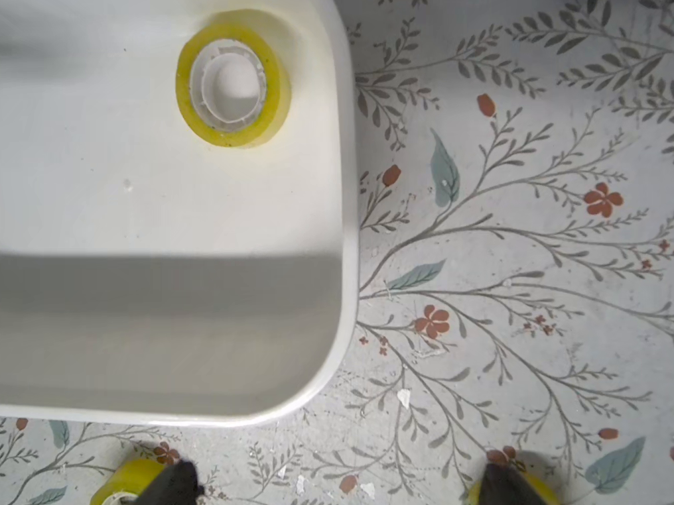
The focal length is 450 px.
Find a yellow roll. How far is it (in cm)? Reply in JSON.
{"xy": [240, 119], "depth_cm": 20.0}
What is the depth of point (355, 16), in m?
0.202
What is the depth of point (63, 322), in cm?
24.0
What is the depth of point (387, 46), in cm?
20.2
